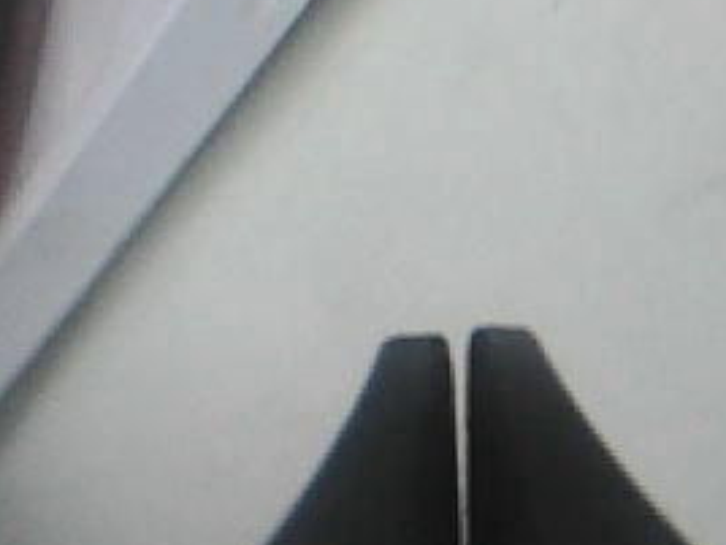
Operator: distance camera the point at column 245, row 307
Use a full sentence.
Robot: Relative to the camera, the point at column 245, row 307 sits at a depth of 30.1 cm.
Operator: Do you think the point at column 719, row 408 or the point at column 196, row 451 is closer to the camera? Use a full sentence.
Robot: Between the point at column 719, row 408 and the point at column 196, row 451, the lens is nearest to the point at column 719, row 408.
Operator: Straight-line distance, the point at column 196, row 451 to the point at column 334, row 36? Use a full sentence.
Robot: Going straight from the point at column 196, row 451 to the point at column 334, row 36 covers 9.9 cm.
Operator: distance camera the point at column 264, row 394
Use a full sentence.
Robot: The point at column 264, row 394 is at a depth of 29.7 cm.
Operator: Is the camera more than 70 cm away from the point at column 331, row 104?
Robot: No.
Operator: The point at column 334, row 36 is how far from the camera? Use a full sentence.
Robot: The distance between the lens and the point at column 334, row 36 is 27.9 cm.
